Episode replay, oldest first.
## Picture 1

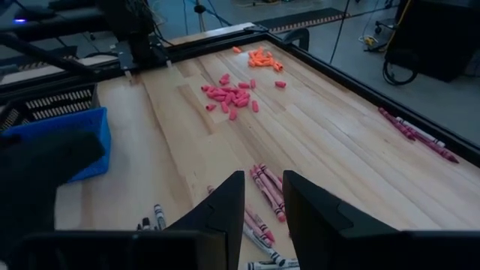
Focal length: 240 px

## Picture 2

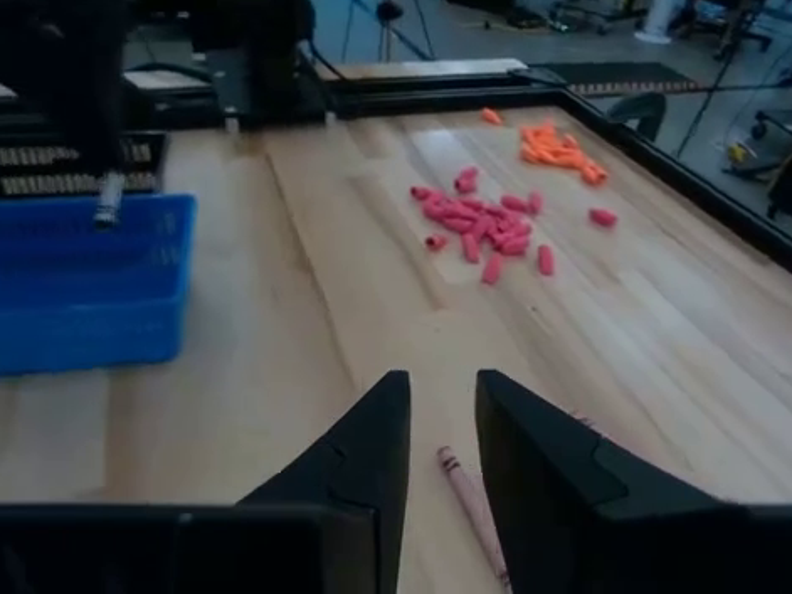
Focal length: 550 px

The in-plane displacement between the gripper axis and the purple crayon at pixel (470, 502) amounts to 0.027 metres right and 0.137 metres down.
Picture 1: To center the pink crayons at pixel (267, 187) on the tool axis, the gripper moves 0.024 metres right and 0.127 metres down.
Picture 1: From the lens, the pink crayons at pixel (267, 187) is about 0.335 metres away.
